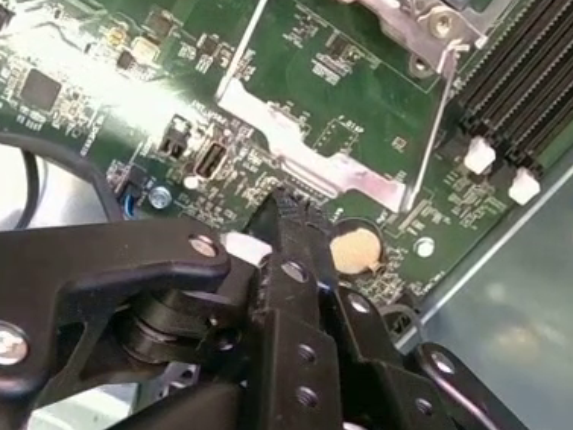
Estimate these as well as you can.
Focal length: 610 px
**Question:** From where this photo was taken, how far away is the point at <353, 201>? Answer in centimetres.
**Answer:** 22.3 cm

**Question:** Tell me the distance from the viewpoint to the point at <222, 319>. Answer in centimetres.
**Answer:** 11.2 cm

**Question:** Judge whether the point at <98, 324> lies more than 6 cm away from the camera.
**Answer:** yep

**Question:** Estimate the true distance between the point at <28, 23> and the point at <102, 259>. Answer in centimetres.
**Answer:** 12.5 cm

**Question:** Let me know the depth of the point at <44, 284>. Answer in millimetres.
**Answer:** 80 mm

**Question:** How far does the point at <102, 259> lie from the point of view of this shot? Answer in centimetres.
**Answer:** 9.3 cm

